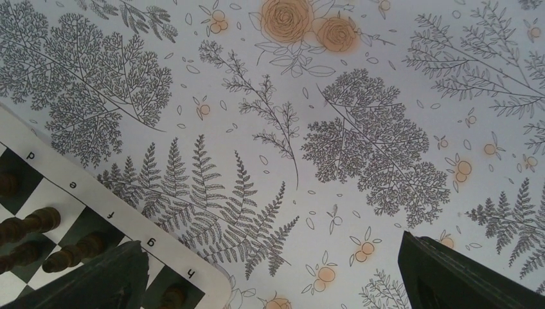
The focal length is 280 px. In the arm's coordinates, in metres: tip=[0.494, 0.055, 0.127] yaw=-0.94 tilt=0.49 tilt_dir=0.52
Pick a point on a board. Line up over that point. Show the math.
Board: at (59, 187)
Spot straight below the gripper: (273, 208)
Offset right in the picture ≈ -0.161 m
Offset up in the picture ≈ 0.019 m
Picture right, in the arm's axes = (cos(yaw), sin(yaw)) = (cos(-0.94), sin(-0.94)) = (0.590, -0.808)
Picture up, in the arm's axes = (-sin(yaw), cos(yaw)) = (0.808, 0.590)
Move = offset right × picture right + offset up × picture up = -0.161 × (0.590, -0.808) + 0.019 × (0.808, 0.590) = (-0.080, 0.141) m
New position = tip + move = (0.494, 0.055) + (-0.080, 0.141) = (0.414, 0.196) m
Distance to move = √((-0.080)² + 0.141²) = 0.162 m
Lined up to begin with (within 0.02 m)? 0.162 ≥ 0.02, so no
